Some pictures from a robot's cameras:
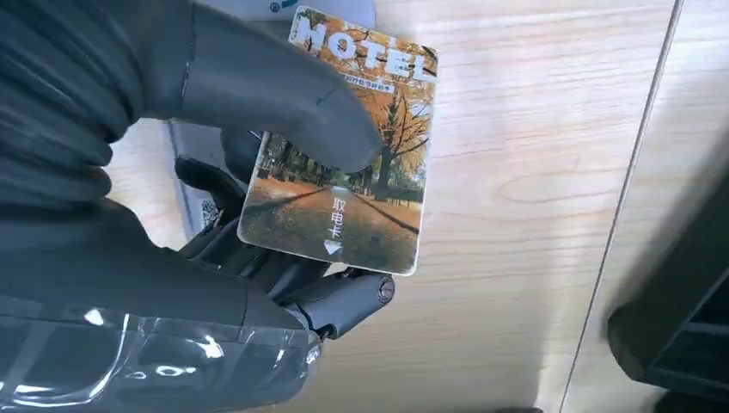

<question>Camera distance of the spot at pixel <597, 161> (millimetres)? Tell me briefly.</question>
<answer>193 mm or so.</answer>
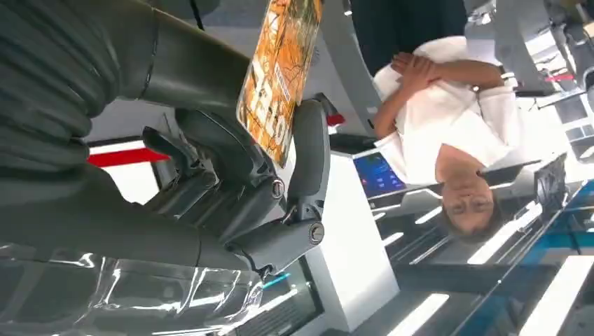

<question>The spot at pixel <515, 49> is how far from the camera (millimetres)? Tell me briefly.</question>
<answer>It's about 2985 mm away.</answer>
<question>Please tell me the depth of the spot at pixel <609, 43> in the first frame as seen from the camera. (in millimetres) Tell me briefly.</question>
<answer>It's roughly 163 mm from the lens.</answer>
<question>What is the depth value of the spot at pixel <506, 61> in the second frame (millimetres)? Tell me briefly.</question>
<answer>Depth: 3050 mm.</answer>
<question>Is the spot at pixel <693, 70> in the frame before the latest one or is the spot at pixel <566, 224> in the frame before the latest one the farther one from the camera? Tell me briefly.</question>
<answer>The spot at pixel <566, 224> in the frame before the latest one lies farther out.</answer>
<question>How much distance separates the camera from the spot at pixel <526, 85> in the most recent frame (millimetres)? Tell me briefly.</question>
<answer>Depth: 2991 mm.</answer>
